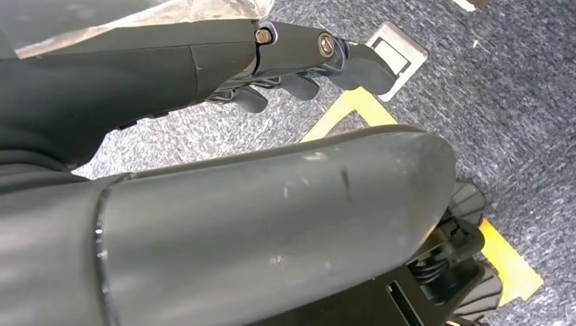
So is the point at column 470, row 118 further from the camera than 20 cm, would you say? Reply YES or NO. YES
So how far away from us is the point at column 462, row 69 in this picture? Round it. About 57 cm.
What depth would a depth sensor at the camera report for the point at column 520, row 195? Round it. Depth: 52 cm.
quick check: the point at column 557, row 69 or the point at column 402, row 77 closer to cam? Pretty sure it's the point at column 557, row 69.
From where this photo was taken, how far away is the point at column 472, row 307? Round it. Close to 54 cm.
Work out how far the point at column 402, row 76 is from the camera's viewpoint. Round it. Close to 62 cm.
